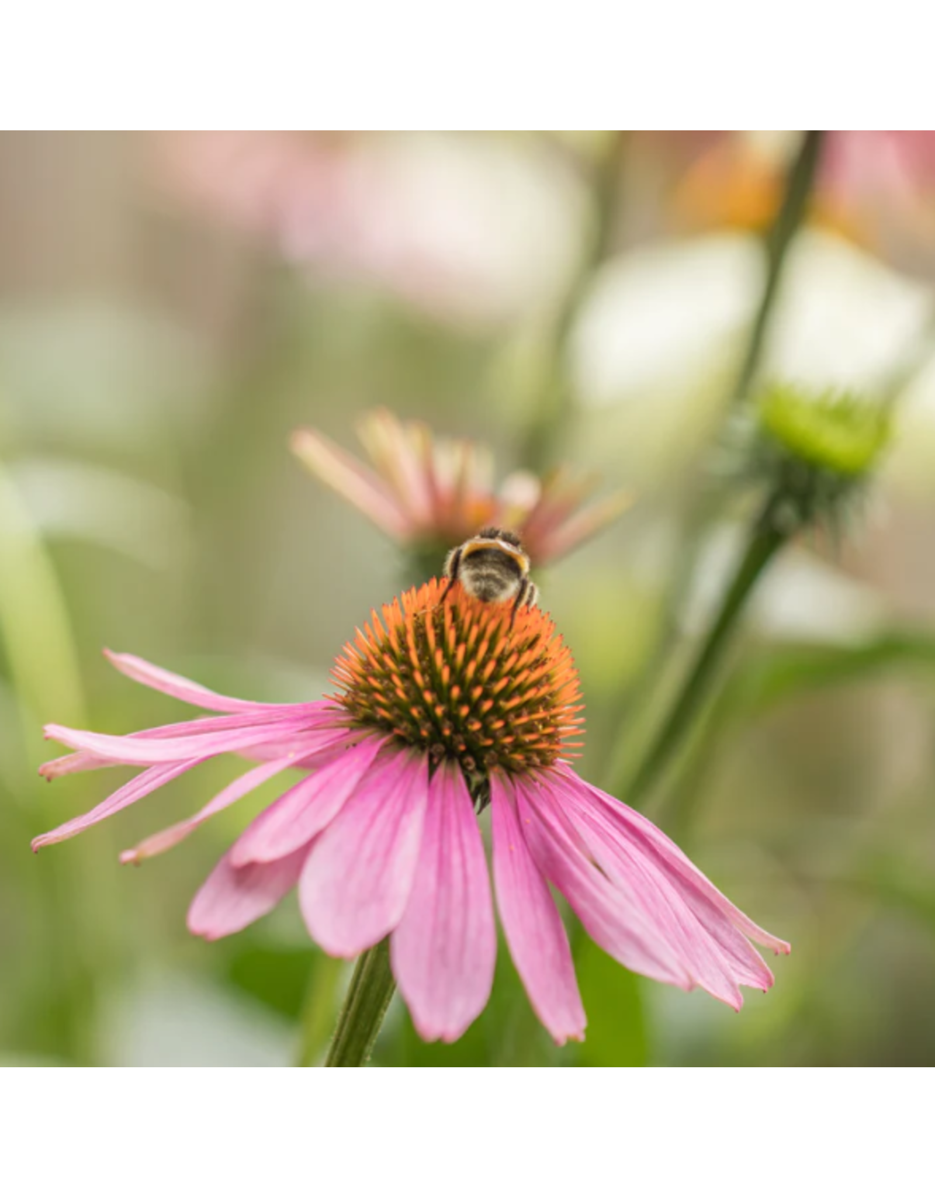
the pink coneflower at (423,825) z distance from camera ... 0.225 m
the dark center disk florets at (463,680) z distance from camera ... 0.252 m
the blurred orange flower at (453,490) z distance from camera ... 0.303 m
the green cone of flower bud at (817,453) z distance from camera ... 0.298 m
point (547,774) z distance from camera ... 0.245 m
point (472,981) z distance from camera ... 0.208 m
